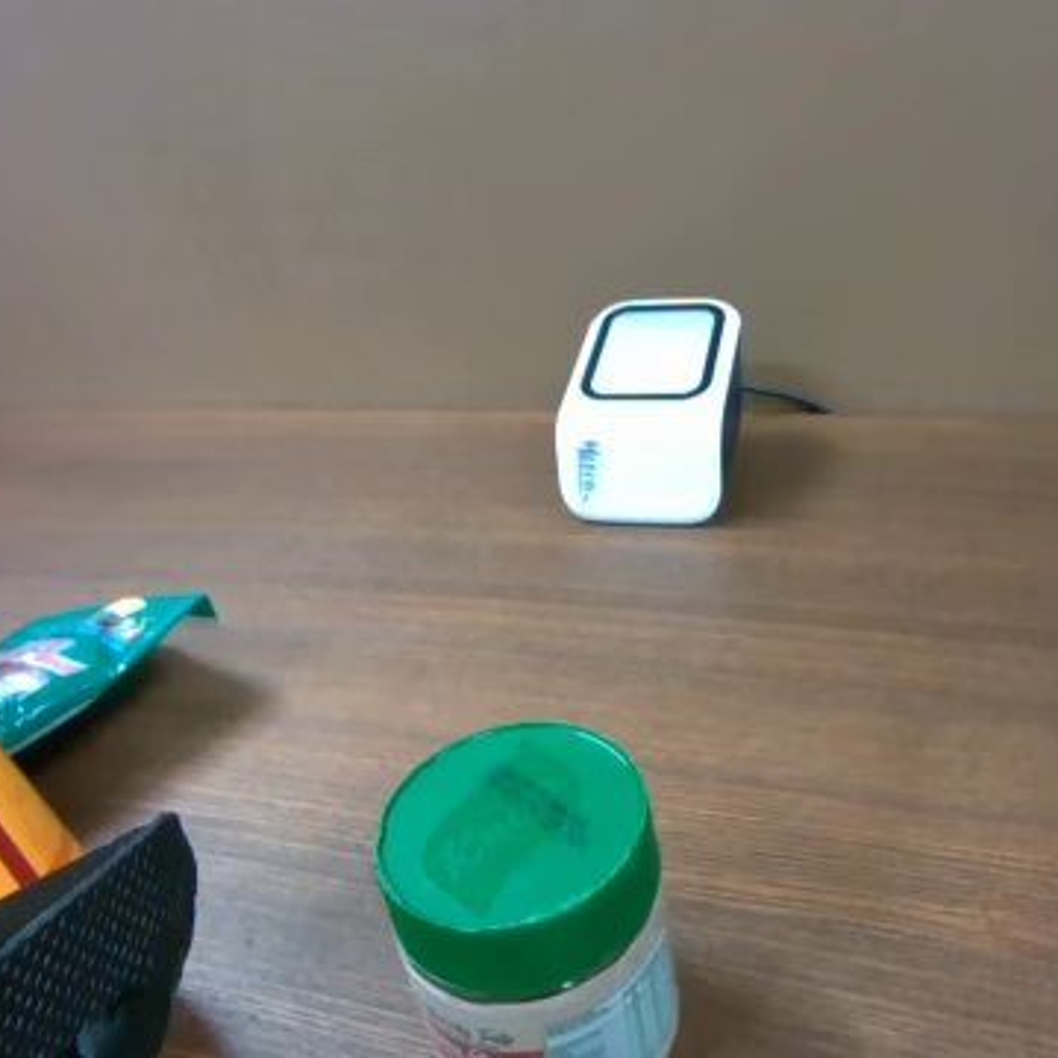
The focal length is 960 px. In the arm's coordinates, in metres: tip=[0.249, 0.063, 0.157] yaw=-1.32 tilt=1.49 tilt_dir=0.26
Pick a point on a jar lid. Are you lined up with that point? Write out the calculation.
Jar lid: at (515, 847)
Where the gripper would land if lowered vertically: below the picture
Error right in the picture ≈ -0.041 m
Error up in the picture ≈ 0.087 m
Picture right, in the arm's axes = (cos(yaw), sin(yaw)) = (cos(-1.32), sin(-1.32)) = (0.248, -0.969)
Picture up, in the arm's axes = (-sin(yaw), cos(yaw)) = (0.969, 0.248)
Move = error right * picture right + error up * picture up = -0.041 * (0.248, -0.969) + 0.087 * (0.969, 0.248) = (0.074, 0.061) m
Goal = tip + move = (0.249, 0.063) + (0.074, 0.061) = (0.323, 0.124) m
Length of the move = sqrt(0.074^2 + 0.061^2) = 0.096 m
Lined up (within 0.02 m)? 0.096 >= 0.02, so no
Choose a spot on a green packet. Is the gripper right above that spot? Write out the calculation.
Green packet: at (30, 680)
Where the gripper would land if lowered vertically: below the picture
Error right in the picture ≈ -0.258 m
Error up in the picture ≈ 0.224 m
Picture right, in the arm's axes = (cos(yaw), sin(yaw)) = (cos(-1.32), sin(-1.32)) = (0.248, -0.969)
Picture up, in the arm's axes = (-sin(yaw), cos(yaw)) = (0.969, 0.248)
Move = error right * picture right + error up * picture up = -0.258 * (0.248, -0.969) + 0.224 * (0.969, 0.248) = (0.153, 0.306) m
Goal = tip + move = (0.249, 0.063) + (0.153, 0.306) = (0.402, 0.369) m
Length of the move = sqrt(0.153^2 + 0.306^2) = 0.342 m
Lined up (within 0.02 m)? 0.342 >= 0.02, so no
